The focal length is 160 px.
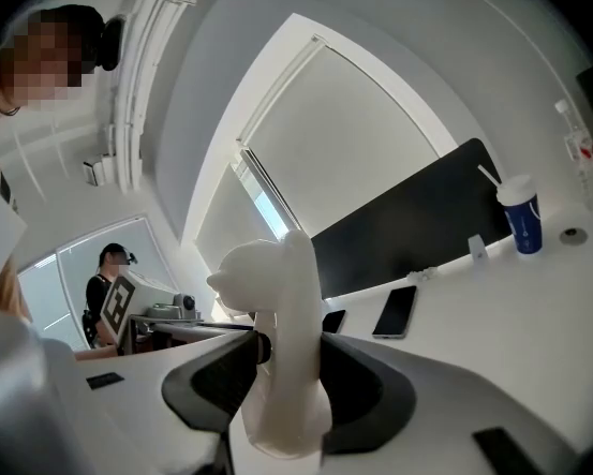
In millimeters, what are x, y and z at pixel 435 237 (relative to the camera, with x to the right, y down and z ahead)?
(344, -6, 334)

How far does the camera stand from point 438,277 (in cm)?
33.3

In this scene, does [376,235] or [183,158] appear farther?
[183,158]

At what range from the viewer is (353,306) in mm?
460

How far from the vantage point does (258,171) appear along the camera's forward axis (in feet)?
3.077

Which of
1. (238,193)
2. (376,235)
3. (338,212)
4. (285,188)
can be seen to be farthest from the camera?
(238,193)

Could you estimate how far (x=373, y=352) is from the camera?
0.202 feet

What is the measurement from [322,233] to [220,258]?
129.8cm

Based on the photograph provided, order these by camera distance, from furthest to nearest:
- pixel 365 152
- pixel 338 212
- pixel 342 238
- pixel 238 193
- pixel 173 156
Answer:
1. pixel 173 156
2. pixel 238 193
3. pixel 338 212
4. pixel 365 152
5. pixel 342 238

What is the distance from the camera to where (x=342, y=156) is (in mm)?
660

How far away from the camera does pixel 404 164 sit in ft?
1.757

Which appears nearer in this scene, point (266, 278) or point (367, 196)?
point (266, 278)

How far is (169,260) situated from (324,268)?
6.278ft

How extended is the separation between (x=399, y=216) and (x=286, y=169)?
63.2 centimetres

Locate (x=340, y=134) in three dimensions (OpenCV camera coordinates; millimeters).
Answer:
(189, -443, 633)

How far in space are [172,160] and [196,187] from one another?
1.967 ft

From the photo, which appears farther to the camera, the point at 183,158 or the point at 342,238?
the point at 183,158

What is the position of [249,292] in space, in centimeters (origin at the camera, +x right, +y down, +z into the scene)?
(-3.0, 3.4, 9.5)

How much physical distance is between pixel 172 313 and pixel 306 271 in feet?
0.492

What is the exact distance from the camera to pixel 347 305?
48.6 cm

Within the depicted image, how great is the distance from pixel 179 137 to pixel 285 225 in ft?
3.814

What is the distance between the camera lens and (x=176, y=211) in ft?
4.907

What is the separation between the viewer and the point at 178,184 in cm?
126.2
